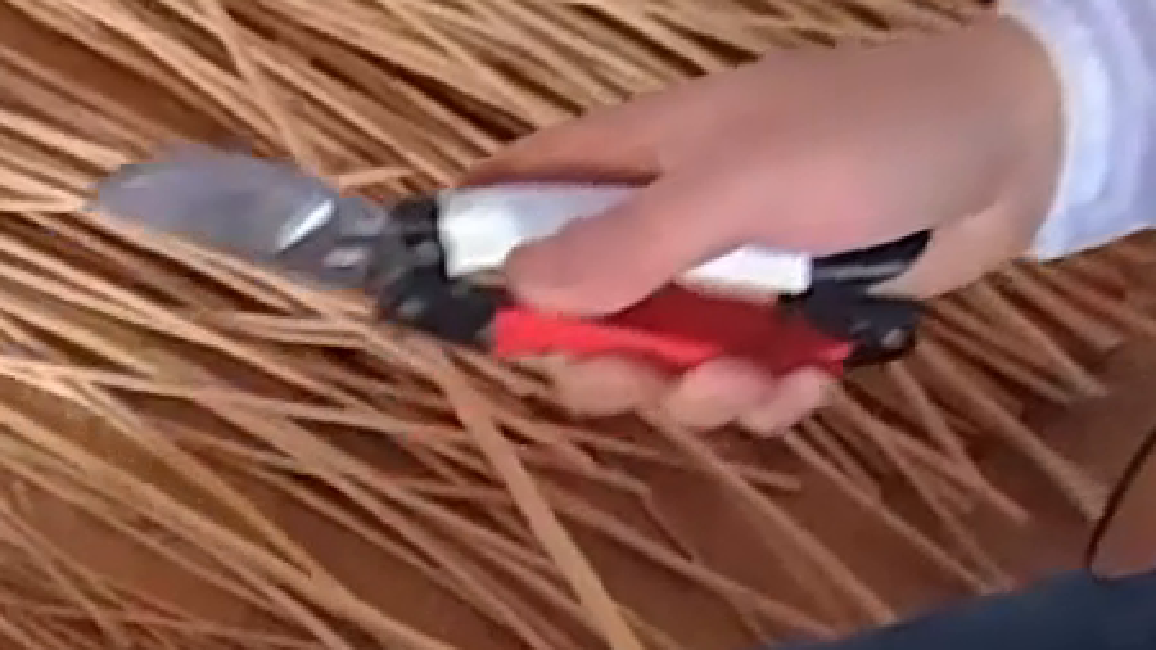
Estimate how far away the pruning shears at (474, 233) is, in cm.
40.3
